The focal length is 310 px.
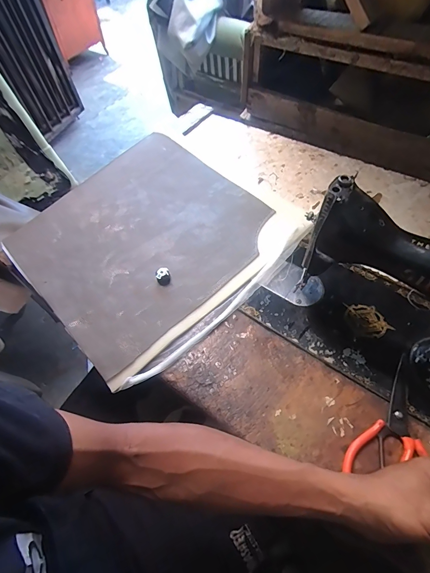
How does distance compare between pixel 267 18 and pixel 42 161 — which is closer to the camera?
pixel 267 18

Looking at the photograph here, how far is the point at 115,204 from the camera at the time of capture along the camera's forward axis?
1.956 feet

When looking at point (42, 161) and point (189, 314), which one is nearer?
point (189, 314)

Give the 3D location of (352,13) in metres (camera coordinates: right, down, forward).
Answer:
(0.251, -0.502, 0.604)

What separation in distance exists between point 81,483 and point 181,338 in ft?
0.704

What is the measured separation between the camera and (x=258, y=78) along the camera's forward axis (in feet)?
2.548

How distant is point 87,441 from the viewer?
11.04 inches

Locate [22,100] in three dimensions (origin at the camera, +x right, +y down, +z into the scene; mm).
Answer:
(-1031, -991, 1669)

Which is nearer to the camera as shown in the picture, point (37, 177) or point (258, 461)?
point (258, 461)

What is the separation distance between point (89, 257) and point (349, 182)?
416 mm

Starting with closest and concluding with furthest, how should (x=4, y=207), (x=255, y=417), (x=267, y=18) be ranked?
(x=255, y=417) → (x=267, y=18) → (x=4, y=207)

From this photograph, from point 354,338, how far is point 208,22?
1.504 m

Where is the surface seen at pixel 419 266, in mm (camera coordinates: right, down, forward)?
(201, -19, 312)

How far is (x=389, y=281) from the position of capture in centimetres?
49.3

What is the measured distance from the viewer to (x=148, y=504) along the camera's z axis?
511 millimetres

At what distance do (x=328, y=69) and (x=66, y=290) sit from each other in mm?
754

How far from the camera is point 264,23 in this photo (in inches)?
25.53

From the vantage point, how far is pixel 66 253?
0.536 metres

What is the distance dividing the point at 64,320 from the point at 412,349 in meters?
0.504

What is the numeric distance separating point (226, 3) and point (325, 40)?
1134 millimetres

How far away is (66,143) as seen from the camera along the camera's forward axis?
204.2 cm

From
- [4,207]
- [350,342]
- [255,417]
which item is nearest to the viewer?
[255,417]

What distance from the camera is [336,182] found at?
33.8 centimetres
